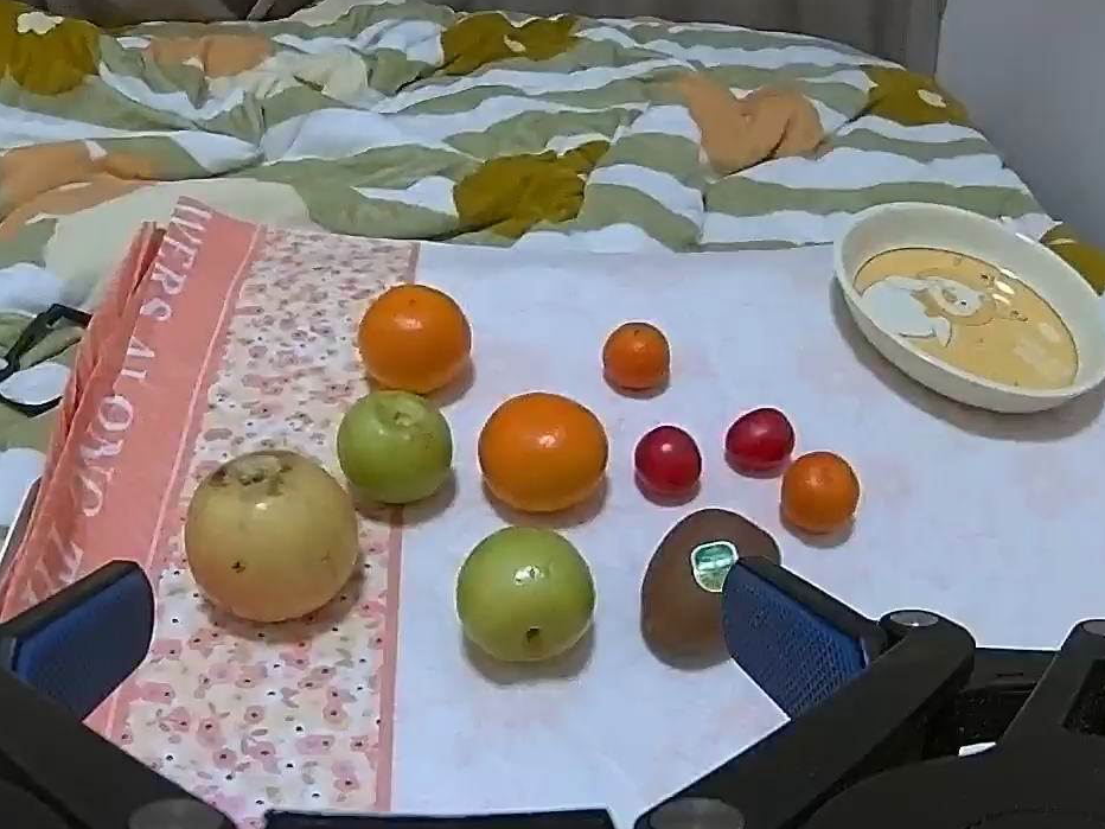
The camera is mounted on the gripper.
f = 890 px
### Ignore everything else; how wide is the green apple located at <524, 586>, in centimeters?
My estimate is 5.3 centimeters.

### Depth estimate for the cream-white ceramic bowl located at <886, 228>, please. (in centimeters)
About 54.6 centimeters from the camera.

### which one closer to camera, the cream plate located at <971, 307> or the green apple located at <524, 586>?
The nearer one is the green apple.

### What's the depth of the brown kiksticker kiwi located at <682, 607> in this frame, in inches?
13.0 inches or so.

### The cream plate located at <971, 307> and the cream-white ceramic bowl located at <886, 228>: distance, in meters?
0.081 meters or so.

